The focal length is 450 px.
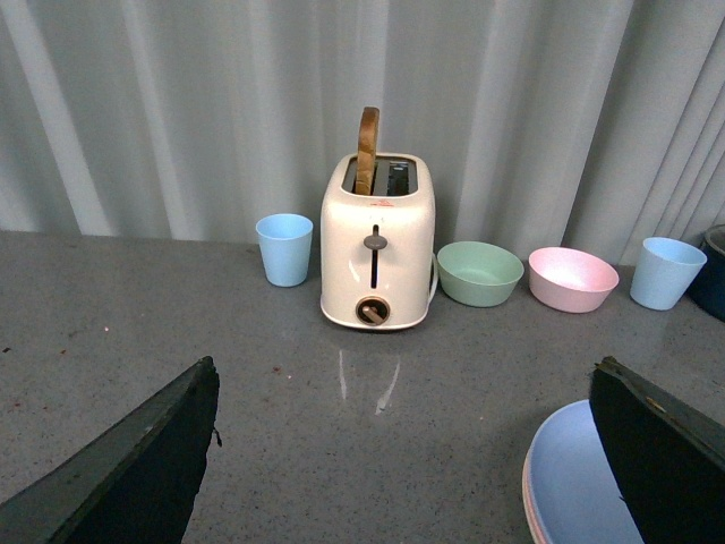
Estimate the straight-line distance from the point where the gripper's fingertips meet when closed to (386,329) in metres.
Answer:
0.45

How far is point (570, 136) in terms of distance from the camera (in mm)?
601

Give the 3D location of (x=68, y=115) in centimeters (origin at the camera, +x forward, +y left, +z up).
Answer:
(64.2, 42.1, 23.5)

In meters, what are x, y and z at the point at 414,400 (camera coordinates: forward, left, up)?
(0.467, -0.054, -0.126)

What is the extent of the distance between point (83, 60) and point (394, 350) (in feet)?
1.92

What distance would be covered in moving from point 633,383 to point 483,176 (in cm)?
61.5

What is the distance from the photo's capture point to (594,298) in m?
0.59

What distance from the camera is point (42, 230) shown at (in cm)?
77.8

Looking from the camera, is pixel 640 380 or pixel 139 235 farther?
pixel 139 235

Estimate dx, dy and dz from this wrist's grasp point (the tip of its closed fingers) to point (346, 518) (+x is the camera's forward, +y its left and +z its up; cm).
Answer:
(25.5, 2.2, -16.9)

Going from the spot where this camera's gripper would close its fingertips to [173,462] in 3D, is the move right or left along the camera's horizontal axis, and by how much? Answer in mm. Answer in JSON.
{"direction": "left", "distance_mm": 42}

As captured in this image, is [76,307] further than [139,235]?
No

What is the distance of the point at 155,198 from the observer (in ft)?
2.43

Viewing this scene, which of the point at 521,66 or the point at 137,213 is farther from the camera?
the point at 137,213

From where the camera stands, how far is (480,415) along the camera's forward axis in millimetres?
453

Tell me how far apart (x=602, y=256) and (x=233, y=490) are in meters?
0.63

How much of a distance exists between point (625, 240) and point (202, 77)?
2.216ft

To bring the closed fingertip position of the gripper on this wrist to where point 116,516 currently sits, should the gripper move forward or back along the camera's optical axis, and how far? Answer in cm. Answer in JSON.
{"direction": "back", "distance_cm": 3.7}

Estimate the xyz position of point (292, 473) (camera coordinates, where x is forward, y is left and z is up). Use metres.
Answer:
(0.390, 0.060, -0.168)

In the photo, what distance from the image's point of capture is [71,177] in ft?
2.30

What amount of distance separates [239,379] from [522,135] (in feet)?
1.66

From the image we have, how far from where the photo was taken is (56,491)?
0.203 ft

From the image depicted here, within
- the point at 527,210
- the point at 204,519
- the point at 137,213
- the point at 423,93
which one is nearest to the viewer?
the point at 204,519

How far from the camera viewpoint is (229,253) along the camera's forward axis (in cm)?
72.3

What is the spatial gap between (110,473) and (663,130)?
71.6 centimetres

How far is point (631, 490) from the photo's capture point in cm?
8.7

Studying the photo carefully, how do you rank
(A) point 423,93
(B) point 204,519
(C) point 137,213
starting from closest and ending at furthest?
(B) point 204,519 → (A) point 423,93 → (C) point 137,213
